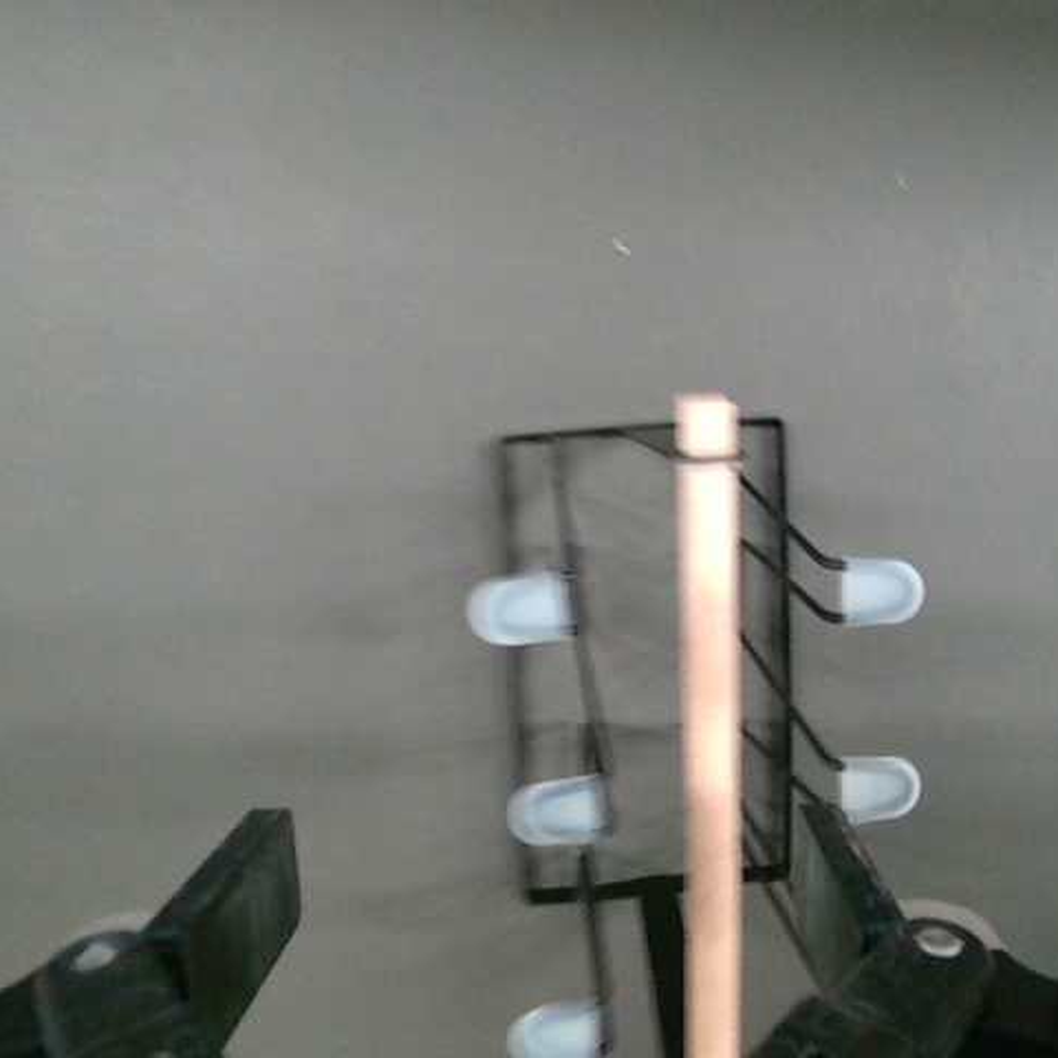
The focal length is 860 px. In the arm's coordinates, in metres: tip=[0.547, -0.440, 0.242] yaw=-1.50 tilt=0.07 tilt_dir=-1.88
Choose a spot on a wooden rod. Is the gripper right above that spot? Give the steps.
Wooden rod: pixel (706, 417)
Where the gripper would land: (548, 614)
Error right in the picture ~ 0.040 m
Error up in the picture ~ 0.084 m
Picture right, in the arm's axes = (cos(yaw), sin(yaw)) = (cos(-1.50), sin(-1.50)) = (0.071, -0.997)
Picture up, in the arm's axes = (-sin(yaw), cos(yaw)) = (0.997, 0.071)
Move = error right * picture right + error up * picture up = 0.040 * (0.071, -0.997) + 0.084 * (0.997, 0.071) = (0.087, -0.034) m
Target = tip + move = (0.547, -0.440) + (0.087, -0.034) = (0.634, -0.474) m
Length of the move = sqrt(0.087**2 + (-0.034)**2) = 0.093 m
Lined up (within 0.02 m)? 0.093 >= 0.02, so no
